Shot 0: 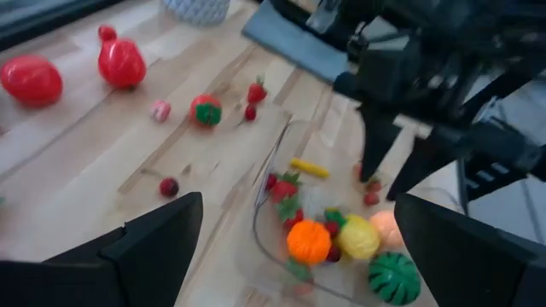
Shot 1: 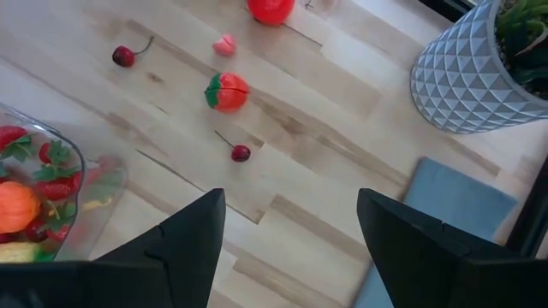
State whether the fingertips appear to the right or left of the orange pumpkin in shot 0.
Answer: left
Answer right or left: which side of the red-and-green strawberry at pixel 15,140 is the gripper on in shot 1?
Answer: right
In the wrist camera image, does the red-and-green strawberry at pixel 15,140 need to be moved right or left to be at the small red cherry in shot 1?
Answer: right
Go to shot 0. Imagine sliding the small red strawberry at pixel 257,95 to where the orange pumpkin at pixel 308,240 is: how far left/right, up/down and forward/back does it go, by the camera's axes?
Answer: 6.8 cm right; 19.8 cm down; 13.5 cm back
